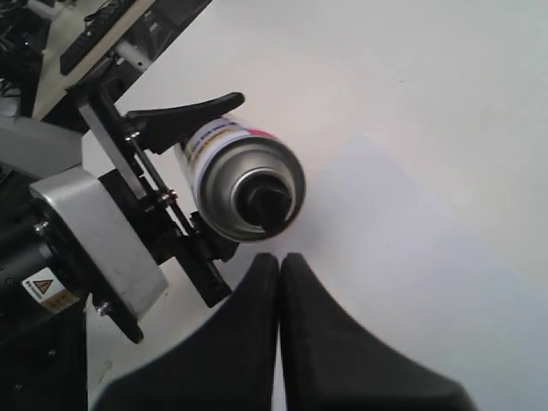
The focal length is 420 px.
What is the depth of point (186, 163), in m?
0.269
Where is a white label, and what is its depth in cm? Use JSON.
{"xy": [43, 284], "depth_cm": 24.2}
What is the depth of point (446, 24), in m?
0.418
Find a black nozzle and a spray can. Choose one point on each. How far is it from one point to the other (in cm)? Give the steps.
Black nozzle: pixel (263, 197), depth ~ 21.0 cm
Spray can: pixel (244, 175), depth ~ 22.0 cm
Gap in the image plane ~ 1.5 cm
Depth gap = 22.0 - 21.0 = 1.0 cm
Straight-line distance = sqrt(gap in the image plane**2 + depth gap**2) = sqrt(1.5**2 + 1.0**2) = 1.8 cm
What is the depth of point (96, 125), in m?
0.259
